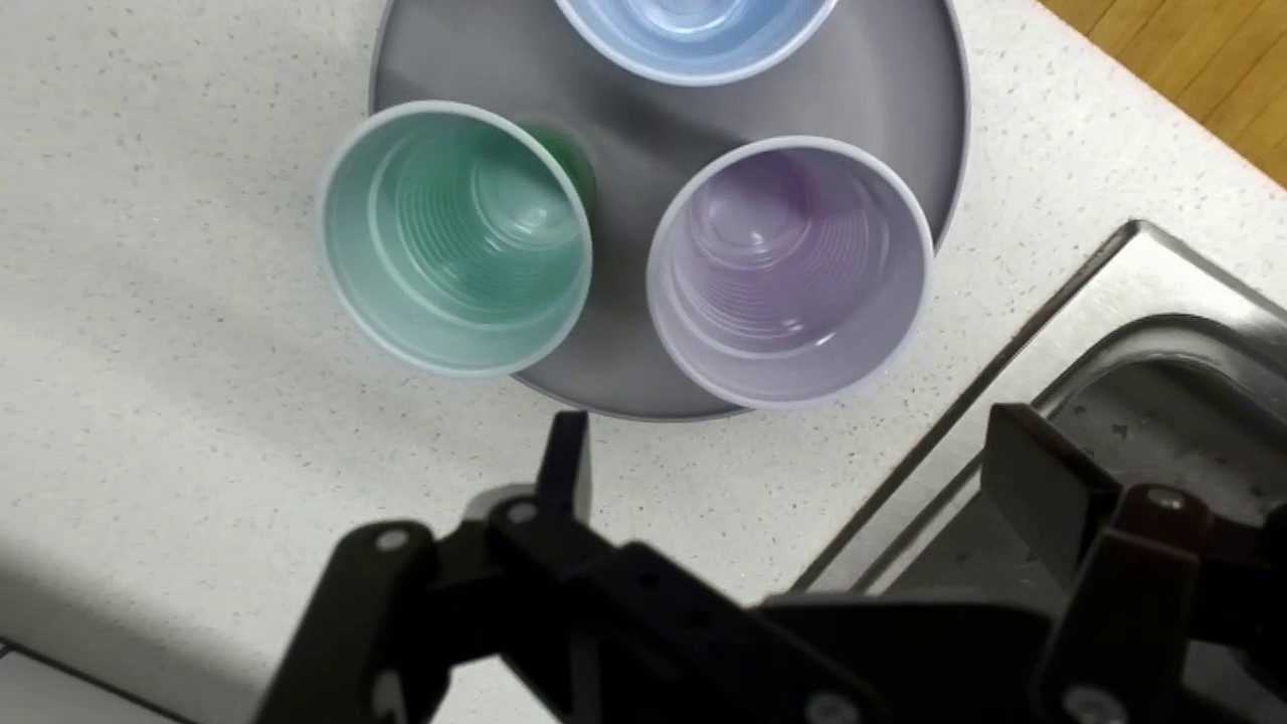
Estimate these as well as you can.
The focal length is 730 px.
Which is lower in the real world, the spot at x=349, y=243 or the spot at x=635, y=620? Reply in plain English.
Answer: The spot at x=349, y=243 is lower.
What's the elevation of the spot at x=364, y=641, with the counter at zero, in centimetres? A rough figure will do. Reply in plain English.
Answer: It's 29 cm up.
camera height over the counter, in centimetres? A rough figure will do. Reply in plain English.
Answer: The camera is at 35 cm.
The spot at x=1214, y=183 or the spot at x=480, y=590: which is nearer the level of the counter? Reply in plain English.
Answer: The spot at x=1214, y=183 is lower.
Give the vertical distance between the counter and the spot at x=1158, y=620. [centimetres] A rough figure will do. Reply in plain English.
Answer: Its height is 29 cm.
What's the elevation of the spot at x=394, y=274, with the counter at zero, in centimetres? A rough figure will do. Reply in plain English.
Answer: Its height is 9 cm.
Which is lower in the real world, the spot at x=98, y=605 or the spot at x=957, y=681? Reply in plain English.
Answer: It's the spot at x=98, y=605.
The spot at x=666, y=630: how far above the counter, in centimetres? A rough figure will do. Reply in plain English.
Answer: It's 29 cm up.
